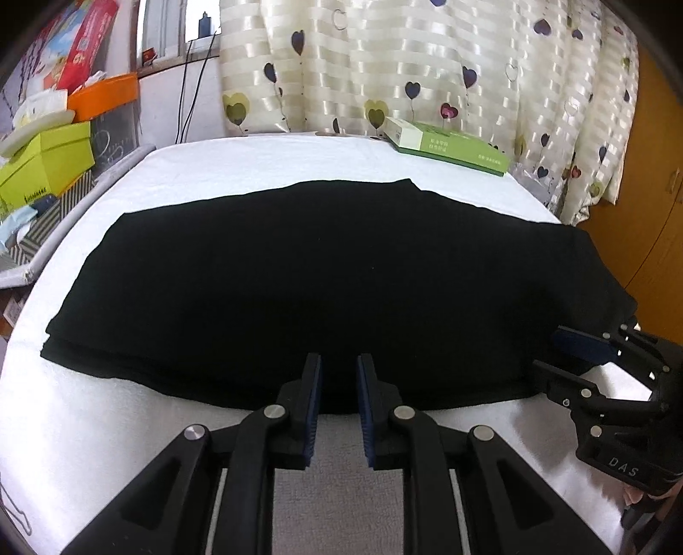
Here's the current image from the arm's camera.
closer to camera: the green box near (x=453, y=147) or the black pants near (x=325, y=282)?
the black pants
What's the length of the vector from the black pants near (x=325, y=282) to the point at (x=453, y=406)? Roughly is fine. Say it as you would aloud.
ten centimetres
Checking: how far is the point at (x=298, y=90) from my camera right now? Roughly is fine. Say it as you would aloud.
forty-three centimetres
